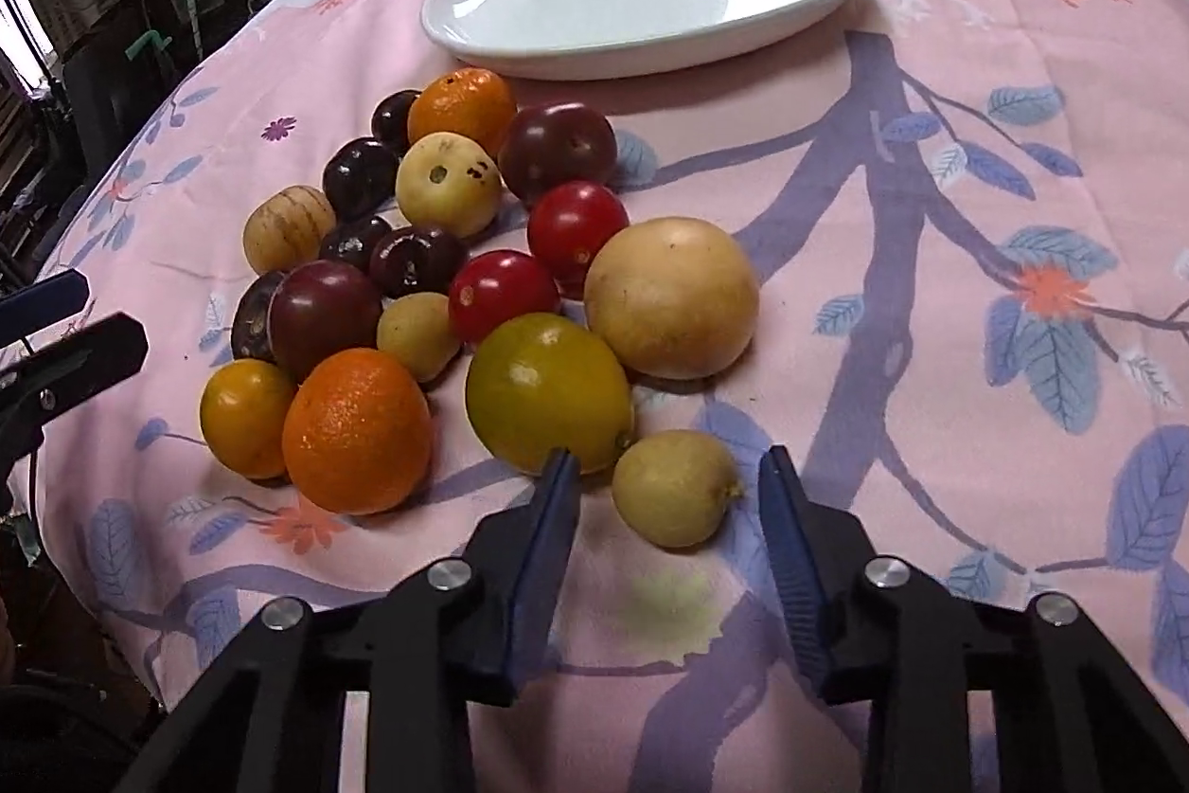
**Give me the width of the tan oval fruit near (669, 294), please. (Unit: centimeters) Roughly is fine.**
Looks like 4 centimeters.

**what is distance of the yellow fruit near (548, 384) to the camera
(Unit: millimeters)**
Around 128 millimeters.

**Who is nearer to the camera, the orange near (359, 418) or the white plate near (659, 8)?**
That's the orange.

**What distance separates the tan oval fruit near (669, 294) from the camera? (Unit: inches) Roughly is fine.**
It's 5 inches away.

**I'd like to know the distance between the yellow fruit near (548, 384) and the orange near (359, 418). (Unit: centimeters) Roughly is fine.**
That's roughly 5 centimeters.

